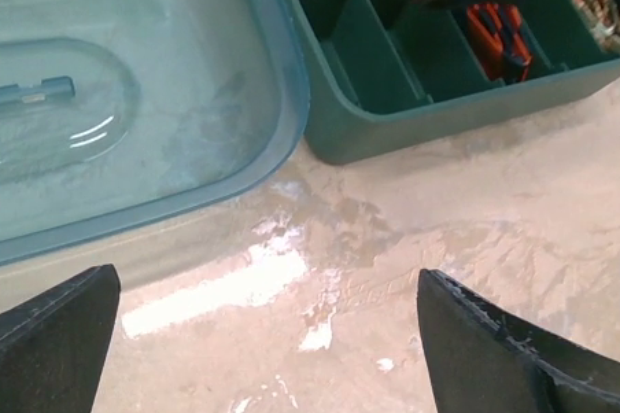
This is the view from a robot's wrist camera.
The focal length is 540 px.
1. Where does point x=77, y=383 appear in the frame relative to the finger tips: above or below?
Below
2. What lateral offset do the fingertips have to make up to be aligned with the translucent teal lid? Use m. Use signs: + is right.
-0.133
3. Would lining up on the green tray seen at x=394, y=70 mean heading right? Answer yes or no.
Yes
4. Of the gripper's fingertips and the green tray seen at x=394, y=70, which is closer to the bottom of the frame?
The gripper's fingertips
